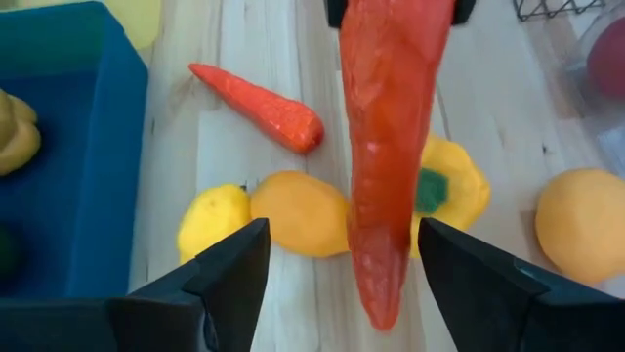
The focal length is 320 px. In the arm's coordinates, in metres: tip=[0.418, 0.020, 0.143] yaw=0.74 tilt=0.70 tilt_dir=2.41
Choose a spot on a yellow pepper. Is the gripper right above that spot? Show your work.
Yellow pepper: at (218, 215)
Where the gripper would land: (344, 236)
Error right in the picture ~ -0.088 m
Error up in the picture ~ 0.033 m
Picture right, in the arm's axes = (cos(yaw), sin(yaw)) = (cos(0.74), sin(0.74)) = (0.738, 0.674)
Picture up, in the arm's axes = (-sin(yaw), cos(yaw)) = (-0.674, 0.738)
Move = error right * picture right + error up * picture up = -0.088 * (0.738, 0.674) + 0.033 * (-0.674, 0.738) = (-0.087, -0.035) m
New position = tip + move = (0.418, 0.020) + (-0.087, -0.035) = (0.331, -0.015) m
Length of the move = sqrt((-0.087)**2 + (-0.035)**2) = 0.094 m
Lined up (within 0.02 m)? 0.094 >= 0.02, so no
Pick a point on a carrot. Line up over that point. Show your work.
Carrot: at (285, 118)
Where the gripper would land: (344, 236)
Error right in the picture ~ -0.043 m
Error up in the picture ~ 0.113 m
Picture right, in the arm's axes = (cos(yaw), sin(yaw)) = (cos(0.74), sin(0.74)) = (0.738, 0.674)
Picture up, in the arm's axes = (-sin(yaw), cos(yaw)) = (-0.674, 0.738)
Move = error right * picture right + error up * picture up = -0.043 * (0.738, 0.674) + 0.113 * (-0.674, 0.738) = (-0.108, 0.054) m
New position = tip + move = (0.418, 0.020) + (-0.108, 0.054) = (0.310, 0.074) m
Length of the move = sqrt((-0.108)**2 + 0.054**2) = 0.121 m
Already lined up (within 0.02 m)? 0.121 >= 0.02, so no
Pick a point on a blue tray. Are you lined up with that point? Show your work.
Blue tray: at (72, 67)
Where the gripper would land: (344, 236)
Error right in the picture ~ -0.270 m
Error up in the picture ~ 0.198 m
Picture right, in the arm's axes = (cos(yaw), sin(yaw)) = (cos(0.74), sin(0.74)) = (0.738, 0.674)
Picture up, in the arm's axes = (-sin(yaw), cos(yaw)) = (-0.674, 0.738)
Move = error right * picture right + error up * picture up = -0.270 * (0.738, 0.674) + 0.198 * (-0.674, 0.738) = (-0.333, -0.036) m
New position = tip + move = (0.418, 0.020) + (-0.333, -0.036) = (0.085, -0.016) m
Length of the move = sqrt((-0.333)**2 + (-0.036)**2) = 0.335 m
Lined up (within 0.02 m)? 0.335 >= 0.02, so no
